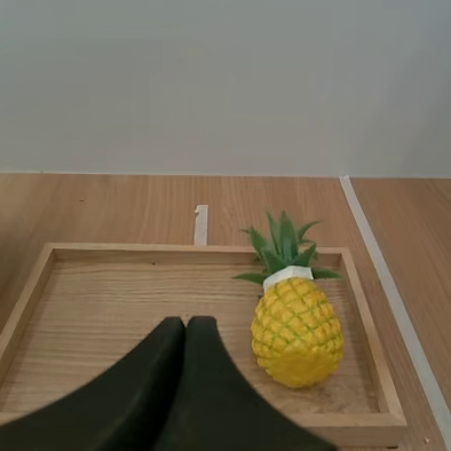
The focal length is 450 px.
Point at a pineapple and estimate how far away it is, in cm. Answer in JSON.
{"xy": [295, 327], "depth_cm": 26.5}
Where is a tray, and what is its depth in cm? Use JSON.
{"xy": [94, 297], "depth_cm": 35.4}
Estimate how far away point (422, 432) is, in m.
0.28
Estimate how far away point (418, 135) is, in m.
0.50
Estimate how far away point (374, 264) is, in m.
0.41
